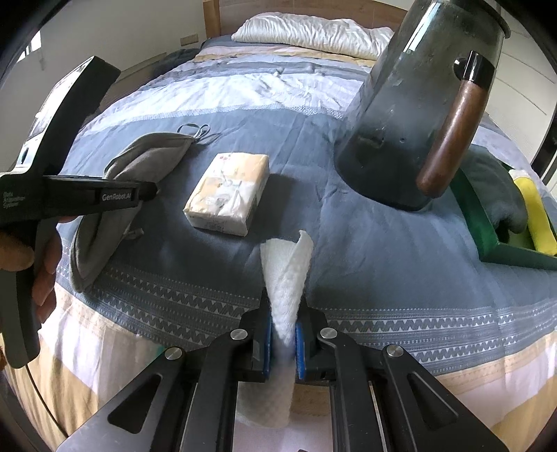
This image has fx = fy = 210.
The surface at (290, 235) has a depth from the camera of 6.5 inches.
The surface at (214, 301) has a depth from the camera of 5.4 inches.
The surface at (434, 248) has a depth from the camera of 6.2 inches.
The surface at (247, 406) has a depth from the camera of 2.9 inches.
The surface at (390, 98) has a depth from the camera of 5.0 inches.
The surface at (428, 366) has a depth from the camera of 4.1 inches.
